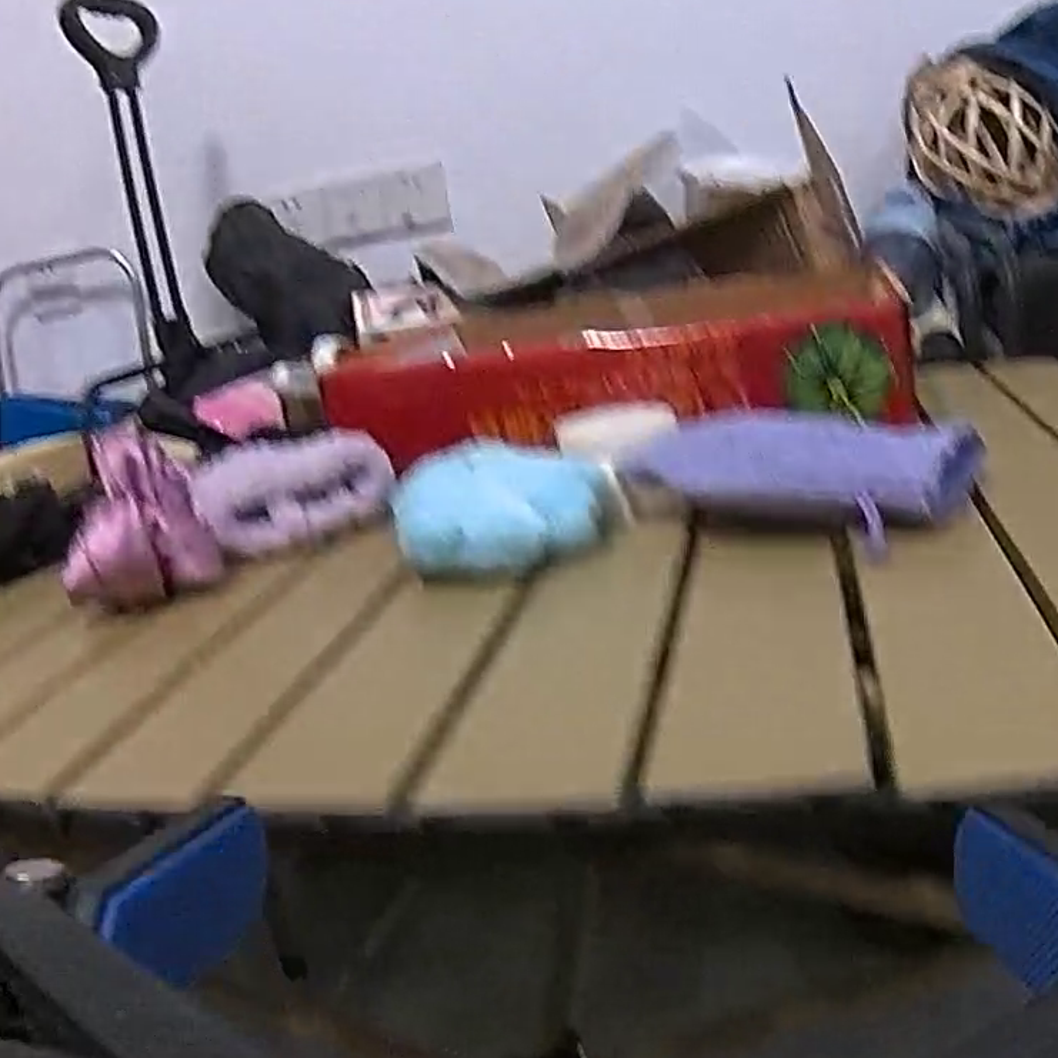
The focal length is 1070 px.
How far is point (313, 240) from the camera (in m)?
1.343
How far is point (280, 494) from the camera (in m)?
0.502
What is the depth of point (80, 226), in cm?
137.1
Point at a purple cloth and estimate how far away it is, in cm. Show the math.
Location: (781, 464)
Edges: (622, 462), (969, 492)
Size in pixels = sqrt((969 - 622)^2 + (492 - 462)^2) = 348 px
Real size ≈ 14.5 cm
Depth = focal length * real size / size in pixels = 1070 * 14.5 / 348 = 44.6 cm
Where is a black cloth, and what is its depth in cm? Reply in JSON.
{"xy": [20, 536], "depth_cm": 55.4}
